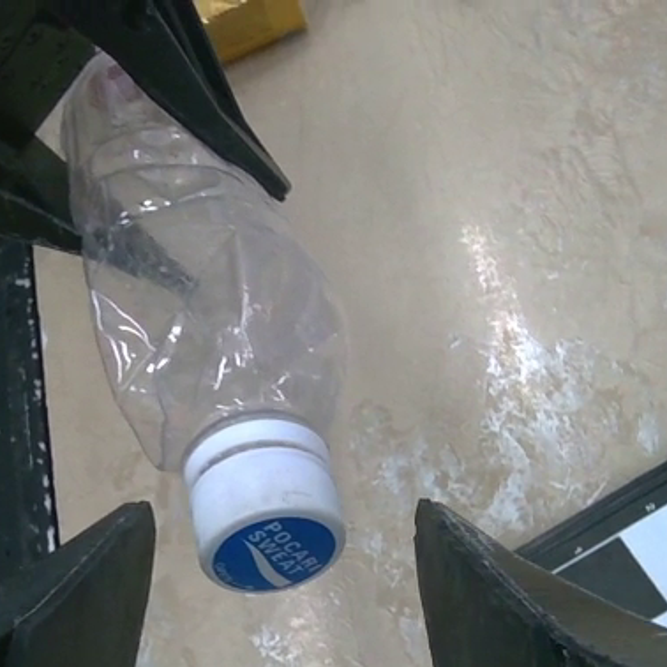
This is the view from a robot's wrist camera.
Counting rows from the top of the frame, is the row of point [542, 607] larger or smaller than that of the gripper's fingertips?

The row number is larger for point [542, 607].

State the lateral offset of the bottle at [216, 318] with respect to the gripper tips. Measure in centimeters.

From here, 1.4 centimeters left.

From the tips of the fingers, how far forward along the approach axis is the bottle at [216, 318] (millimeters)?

34 millimeters from the fingertips.

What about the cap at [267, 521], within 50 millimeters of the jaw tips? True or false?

True.

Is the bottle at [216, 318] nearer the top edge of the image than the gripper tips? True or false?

True.

